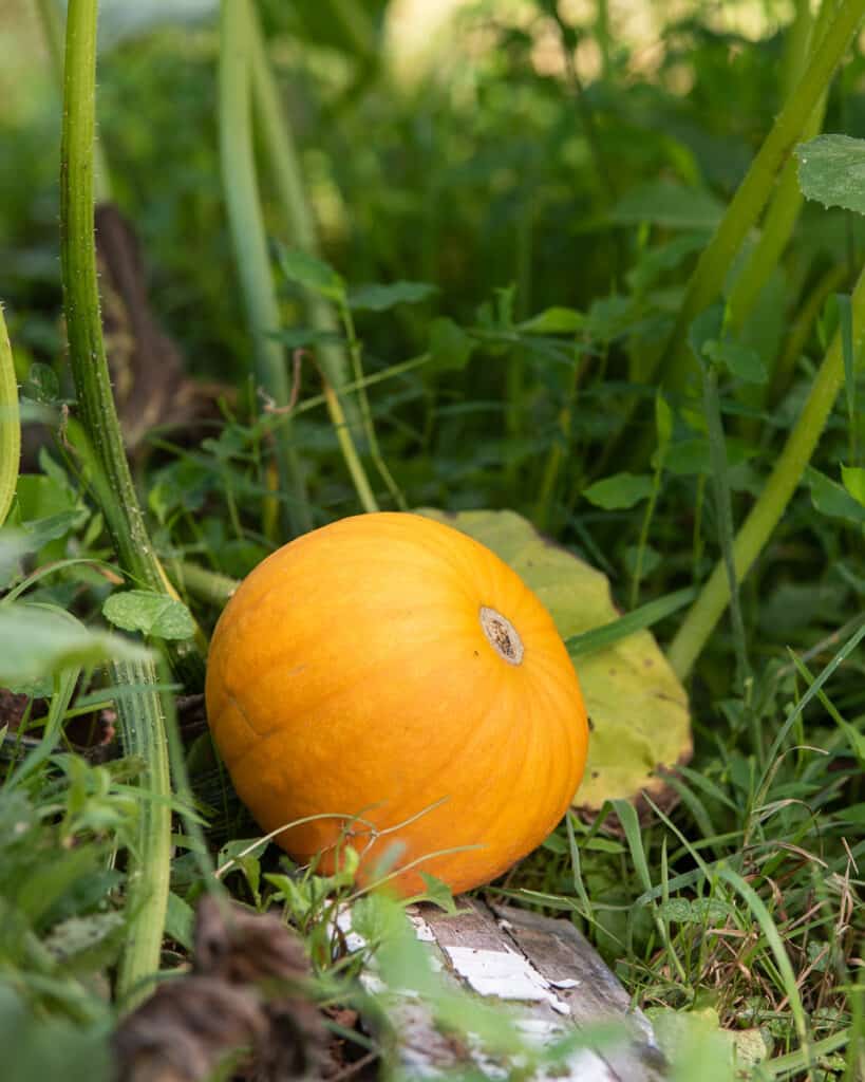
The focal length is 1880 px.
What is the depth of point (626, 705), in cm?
106.6
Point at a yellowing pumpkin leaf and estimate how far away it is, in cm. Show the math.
Location: (603, 674)
Opposite edges: (508, 511), (669, 794)
Span in pixels = sqrt((669 - 508)^2 + (794 - 511)^2) = 326 px
Physical span ≈ 18.6 cm
Depth = focal length * physical span / span in pixels = 1880 * 18.6 / 326 = 107.3 cm
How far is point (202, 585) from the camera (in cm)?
109.8
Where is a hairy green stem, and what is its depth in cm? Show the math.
Location: (147, 829)
Opposite edges: (134, 1005), (147, 661)
Span in pixels = sqrt((147 - 134)^2 + (1005 - 661)^2) = 344 px
Physical span ≈ 15.2 cm
Depth = focal length * physical span / span in pixels = 1880 * 15.2 / 344 = 83.1 cm
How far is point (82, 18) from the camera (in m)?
0.955
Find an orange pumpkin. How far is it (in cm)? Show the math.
Location: (398, 702)
Opposite edges: (245, 581), (550, 827)
Span in pixels = sqrt((550 - 245)^2 + (827 - 581)^2) = 392 px
Physical span ≈ 19.3 cm
Depth = focal length * physical span / span in pixels = 1880 * 19.3 / 392 = 92.6 cm
